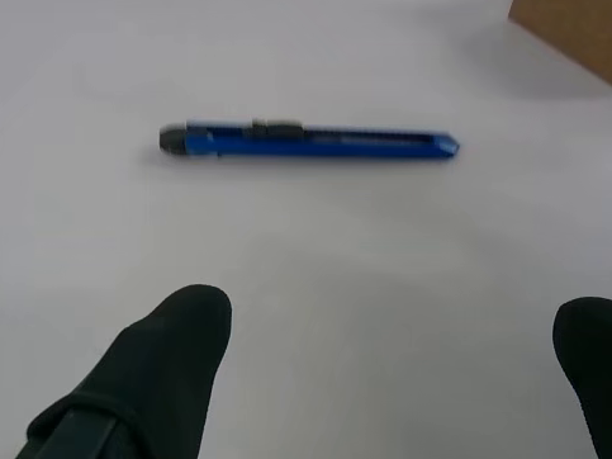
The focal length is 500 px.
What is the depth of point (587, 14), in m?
0.260
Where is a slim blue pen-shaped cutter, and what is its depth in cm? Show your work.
Location: (199, 137)
Edges: (160, 137), (456, 142)
Apparent span = √((456 - 160)² + (142 - 137)²) = 296 px
Real span ≈ 12.0 cm
Depth = focal length × real span / apparent span = 500 × 12.0 / 296 = 20.3 cm
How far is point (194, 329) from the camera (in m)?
0.085
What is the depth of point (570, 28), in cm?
26.9
